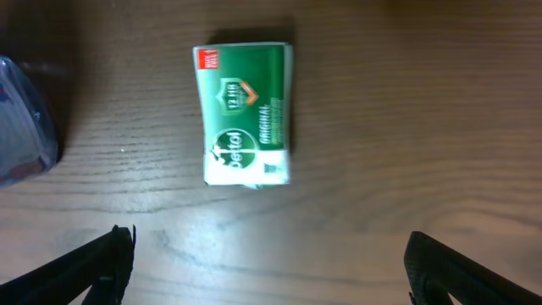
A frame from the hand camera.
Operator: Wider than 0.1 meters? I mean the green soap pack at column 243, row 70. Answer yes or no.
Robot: No
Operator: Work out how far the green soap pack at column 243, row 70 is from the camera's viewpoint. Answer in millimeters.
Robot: I'd estimate 154 millimeters.
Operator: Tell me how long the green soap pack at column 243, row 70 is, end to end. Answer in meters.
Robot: Estimated 0.084 meters.
